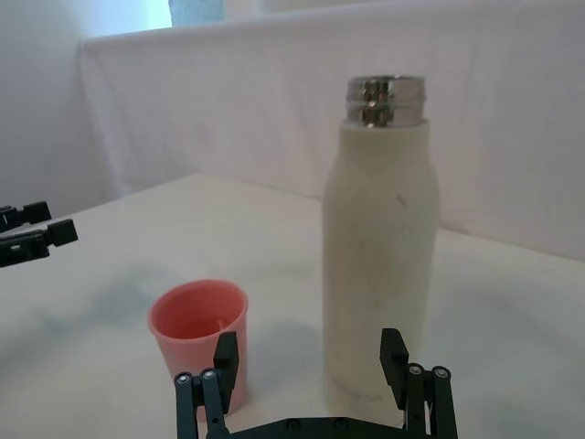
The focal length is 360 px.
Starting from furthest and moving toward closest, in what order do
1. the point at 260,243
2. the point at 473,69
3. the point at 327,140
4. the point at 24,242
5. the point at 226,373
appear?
the point at 327,140
the point at 260,243
the point at 473,69
the point at 24,242
the point at 226,373

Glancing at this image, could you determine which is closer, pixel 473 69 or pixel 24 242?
pixel 24 242

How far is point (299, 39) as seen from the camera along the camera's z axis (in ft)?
1.78

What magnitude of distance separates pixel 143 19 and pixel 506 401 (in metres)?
1.16

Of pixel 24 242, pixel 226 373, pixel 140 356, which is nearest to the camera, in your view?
pixel 226 373

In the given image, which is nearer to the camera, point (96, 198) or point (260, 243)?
point (260, 243)

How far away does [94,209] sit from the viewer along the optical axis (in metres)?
0.68

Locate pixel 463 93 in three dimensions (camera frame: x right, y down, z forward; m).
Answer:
(0.206, -0.161, 0.437)

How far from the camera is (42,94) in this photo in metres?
0.86

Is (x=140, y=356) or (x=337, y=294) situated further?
(x=140, y=356)

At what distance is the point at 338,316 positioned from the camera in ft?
0.72

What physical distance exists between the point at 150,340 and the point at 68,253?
0.875ft

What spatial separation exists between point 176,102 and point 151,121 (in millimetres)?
118

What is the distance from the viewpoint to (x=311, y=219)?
1.951ft

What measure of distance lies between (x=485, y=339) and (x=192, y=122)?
26.37 inches

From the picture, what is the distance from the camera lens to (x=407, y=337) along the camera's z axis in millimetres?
217

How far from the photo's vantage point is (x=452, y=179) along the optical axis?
48.6 cm

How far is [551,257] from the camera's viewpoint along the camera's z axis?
450mm

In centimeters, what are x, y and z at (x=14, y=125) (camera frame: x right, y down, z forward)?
(-65.8, -23.3, 83.5)

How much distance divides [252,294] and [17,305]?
264mm

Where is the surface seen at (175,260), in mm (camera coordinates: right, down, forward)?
(-162, 47, 485)

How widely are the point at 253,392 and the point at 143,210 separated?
48.2cm

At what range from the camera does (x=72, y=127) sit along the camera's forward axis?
3.054 ft
